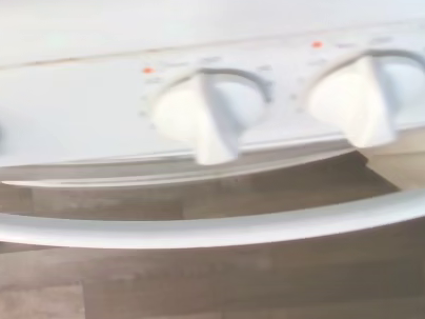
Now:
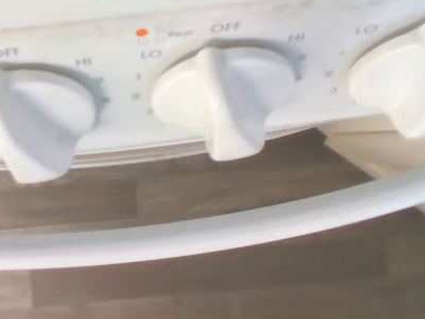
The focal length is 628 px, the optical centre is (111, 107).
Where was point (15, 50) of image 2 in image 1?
[217, 58]
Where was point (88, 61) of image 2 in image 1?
[268, 68]
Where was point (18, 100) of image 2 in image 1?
[216, 97]
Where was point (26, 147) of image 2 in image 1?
[221, 134]
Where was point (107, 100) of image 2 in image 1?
[271, 100]
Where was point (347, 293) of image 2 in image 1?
[390, 310]
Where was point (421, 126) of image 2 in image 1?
out of view
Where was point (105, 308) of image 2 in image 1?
out of view
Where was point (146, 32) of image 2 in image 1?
[320, 44]
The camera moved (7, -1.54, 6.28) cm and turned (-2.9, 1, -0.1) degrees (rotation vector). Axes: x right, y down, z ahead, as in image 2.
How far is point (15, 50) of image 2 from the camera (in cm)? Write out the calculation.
In image 1: (217, 58)
Lens distortion: small
Corrected for the turn = (217, 58) rotated by (2.9, -1, 0.1) degrees = (206, 26)
Disparity in x = 206 − 15 = 191 px
Pixels from centre = 206 − 111 = 95 px
Depth = (focal length × move right − pixels from centre × move ahead) ÷ disparity = (628 × 7 − 95 × 6.28) ÷ 191 = (4396 − 596.6) ÷ 191 = 3799.4 ÷ 191 = 19.9 cm
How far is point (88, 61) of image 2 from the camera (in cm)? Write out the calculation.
In image 1: (268, 68)
Lens distortion: small
Corrected for the turn = (268, 68) rotated by (2.9, -1, 0.1) degrees = (257, 36)
Disparity in x = 257 − 88 = 169 px
Pixels from centre = 257 − 111 = 146 px
Depth = (focal length × move right − pixels from centre × move ahead) ÷ disparity = (628 × 7 − 146 × 6.28) ÷ 169 = (4396 − 916.88) ÷ 169 = 3479.12 ÷ 169 = 20.6 cm
